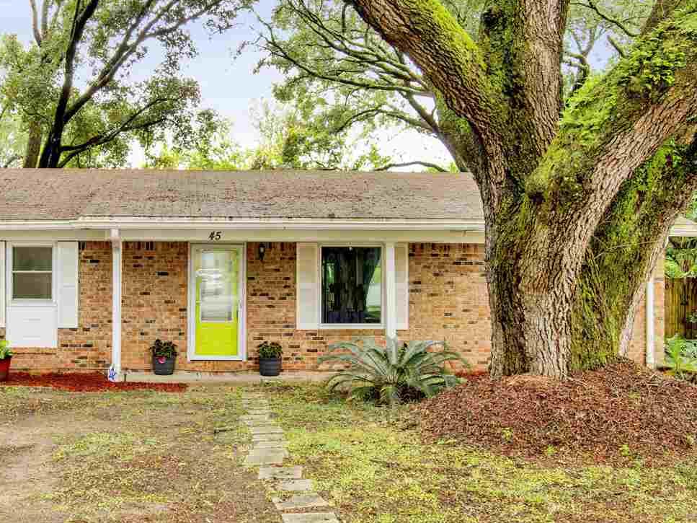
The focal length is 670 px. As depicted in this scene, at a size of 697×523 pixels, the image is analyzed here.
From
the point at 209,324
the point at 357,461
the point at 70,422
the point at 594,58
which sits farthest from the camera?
the point at 594,58

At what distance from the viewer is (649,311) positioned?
11448 mm

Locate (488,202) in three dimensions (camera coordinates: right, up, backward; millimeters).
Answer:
(1308, 586, -7168)

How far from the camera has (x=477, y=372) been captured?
10019 millimetres

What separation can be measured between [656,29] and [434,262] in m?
5.16

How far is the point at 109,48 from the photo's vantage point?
617 inches

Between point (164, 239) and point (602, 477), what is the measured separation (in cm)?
653

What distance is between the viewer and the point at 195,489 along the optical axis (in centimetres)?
447

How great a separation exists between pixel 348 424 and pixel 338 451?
1072 mm

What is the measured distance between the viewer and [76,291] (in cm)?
957

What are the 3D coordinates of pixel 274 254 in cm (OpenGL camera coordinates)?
(-118, 11, -1025)

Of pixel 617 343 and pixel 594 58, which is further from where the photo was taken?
pixel 594 58

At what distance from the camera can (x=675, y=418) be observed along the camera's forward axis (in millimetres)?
6127

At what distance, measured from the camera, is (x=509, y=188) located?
271 inches

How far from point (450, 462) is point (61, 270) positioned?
6.68 m

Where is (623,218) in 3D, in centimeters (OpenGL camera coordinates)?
(241, 39, -688)

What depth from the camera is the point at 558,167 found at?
20.4ft

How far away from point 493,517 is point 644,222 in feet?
12.2

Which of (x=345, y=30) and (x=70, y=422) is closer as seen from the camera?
(x=70, y=422)

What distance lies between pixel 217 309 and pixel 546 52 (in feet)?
18.6

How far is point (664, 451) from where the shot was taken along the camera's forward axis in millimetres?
5714

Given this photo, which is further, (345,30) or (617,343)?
(345,30)

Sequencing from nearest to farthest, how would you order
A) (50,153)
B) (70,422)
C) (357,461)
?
(357,461), (70,422), (50,153)
